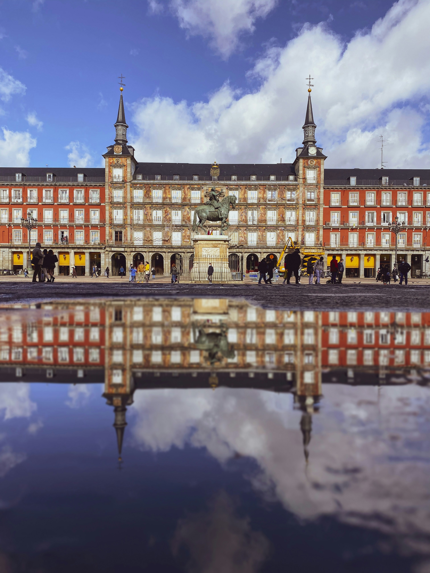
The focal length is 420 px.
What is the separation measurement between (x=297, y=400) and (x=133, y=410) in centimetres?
71

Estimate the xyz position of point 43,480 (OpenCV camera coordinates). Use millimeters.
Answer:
(-474, 538, 1151)

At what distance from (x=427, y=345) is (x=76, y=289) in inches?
423

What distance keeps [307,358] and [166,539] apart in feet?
6.08

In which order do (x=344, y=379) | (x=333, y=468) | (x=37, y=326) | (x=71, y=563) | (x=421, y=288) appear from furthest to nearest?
1. (x=421, y=288)
2. (x=37, y=326)
3. (x=344, y=379)
4. (x=333, y=468)
5. (x=71, y=563)

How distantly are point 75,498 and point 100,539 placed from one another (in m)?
0.18

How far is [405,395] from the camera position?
1934 millimetres

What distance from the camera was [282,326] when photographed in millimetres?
4105

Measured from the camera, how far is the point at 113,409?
169 centimetres

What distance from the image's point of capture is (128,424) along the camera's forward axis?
1531 millimetres

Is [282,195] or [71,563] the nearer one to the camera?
[71,563]

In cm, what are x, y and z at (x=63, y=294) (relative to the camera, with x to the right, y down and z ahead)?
(-352, 19, 966)

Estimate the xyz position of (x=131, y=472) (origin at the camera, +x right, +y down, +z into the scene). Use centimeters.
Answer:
(-24, 53, 118)

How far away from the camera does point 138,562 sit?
86cm

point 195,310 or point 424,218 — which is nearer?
point 195,310

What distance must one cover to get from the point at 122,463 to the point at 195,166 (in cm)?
4989

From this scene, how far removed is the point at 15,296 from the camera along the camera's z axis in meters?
9.03

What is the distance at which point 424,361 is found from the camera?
8.80 ft

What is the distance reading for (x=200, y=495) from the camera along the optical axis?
1.07 meters

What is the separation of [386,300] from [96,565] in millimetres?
8626

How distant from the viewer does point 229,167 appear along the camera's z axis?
4862cm

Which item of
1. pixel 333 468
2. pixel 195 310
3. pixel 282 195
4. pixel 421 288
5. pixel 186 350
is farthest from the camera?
pixel 282 195

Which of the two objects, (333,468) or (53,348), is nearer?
(333,468)
